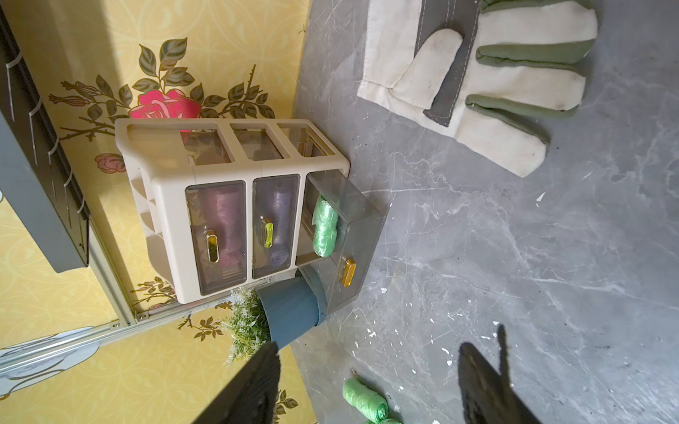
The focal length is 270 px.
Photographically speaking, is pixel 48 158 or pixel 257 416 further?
pixel 48 158

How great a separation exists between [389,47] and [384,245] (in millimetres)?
246

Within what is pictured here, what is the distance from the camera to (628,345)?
0.18 metres

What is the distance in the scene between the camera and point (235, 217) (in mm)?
379

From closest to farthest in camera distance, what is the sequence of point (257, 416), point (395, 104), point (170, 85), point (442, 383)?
point (257, 416), point (395, 104), point (442, 383), point (170, 85)

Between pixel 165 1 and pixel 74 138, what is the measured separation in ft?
0.89

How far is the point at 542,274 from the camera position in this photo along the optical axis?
0.720 ft

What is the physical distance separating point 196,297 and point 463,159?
395mm

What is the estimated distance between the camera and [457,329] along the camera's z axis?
309 mm

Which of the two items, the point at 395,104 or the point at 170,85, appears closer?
the point at 395,104

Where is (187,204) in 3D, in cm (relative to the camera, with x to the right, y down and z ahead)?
(-17.8, -0.9, 33.5)

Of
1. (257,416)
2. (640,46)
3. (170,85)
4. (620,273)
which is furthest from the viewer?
(170,85)

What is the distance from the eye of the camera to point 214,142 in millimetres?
407

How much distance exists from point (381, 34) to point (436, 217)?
0.22 m

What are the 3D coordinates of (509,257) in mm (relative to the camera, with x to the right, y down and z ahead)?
(160, 40, 242)

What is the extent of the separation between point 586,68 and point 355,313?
0.45m

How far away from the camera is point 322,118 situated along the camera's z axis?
493 mm

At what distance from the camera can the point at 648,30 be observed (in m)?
0.14

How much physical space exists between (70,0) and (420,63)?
1.537 ft

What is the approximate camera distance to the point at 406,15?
0.951 feet

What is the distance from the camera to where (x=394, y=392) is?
1.455ft

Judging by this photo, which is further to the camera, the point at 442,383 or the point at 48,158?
the point at 48,158

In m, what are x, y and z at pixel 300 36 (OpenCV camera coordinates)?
(-0.074, -0.320, 0.524)
